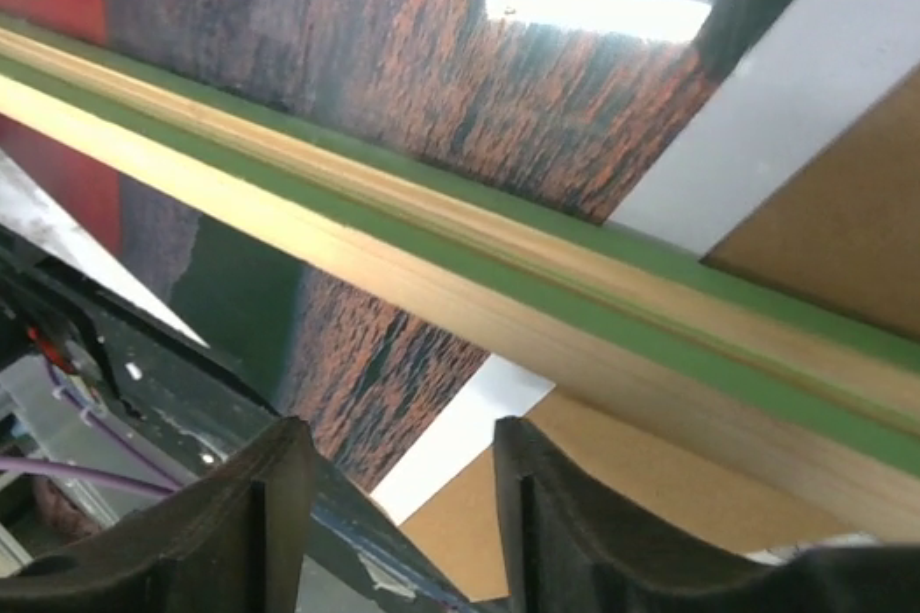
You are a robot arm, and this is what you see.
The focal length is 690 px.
jaw tip to the green strip at pixel (771, 394) distance: 7.4 centimetres
the brown backing board at pixel (877, 232) camera distance: 9.6 centimetres
the brown backing board at pixel (877, 232) sideways distance from gripper: right 6.8 centimetres
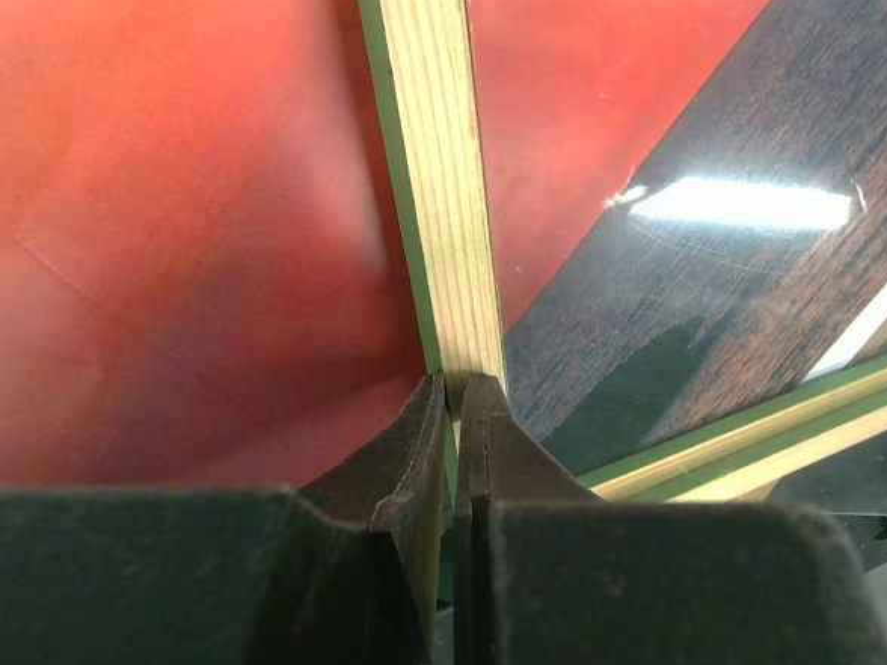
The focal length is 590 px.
jaw tip to the green strip at pixel (816, 388) distance: 17.2 centimetres
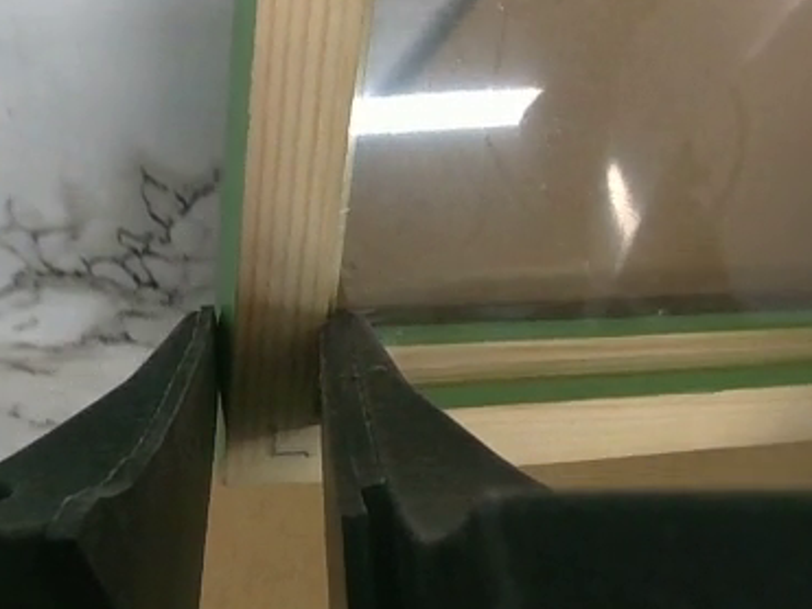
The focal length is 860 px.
jaw tip to the green strip at pixel (539, 391) distance: 5.6 centimetres
